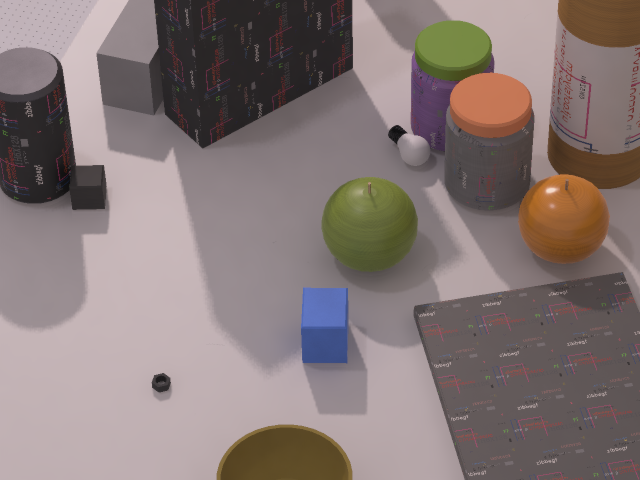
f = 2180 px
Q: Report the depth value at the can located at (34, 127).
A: approx. 176 cm
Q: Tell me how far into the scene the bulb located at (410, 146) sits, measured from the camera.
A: approx. 183 cm
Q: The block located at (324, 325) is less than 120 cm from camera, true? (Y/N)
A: N
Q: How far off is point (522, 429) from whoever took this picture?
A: approx. 163 cm
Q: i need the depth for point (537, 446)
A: approx. 161 cm
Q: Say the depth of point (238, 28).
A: approx. 180 cm
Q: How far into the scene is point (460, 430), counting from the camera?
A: approx. 163 cm
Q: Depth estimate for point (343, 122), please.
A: approx. 188 cm
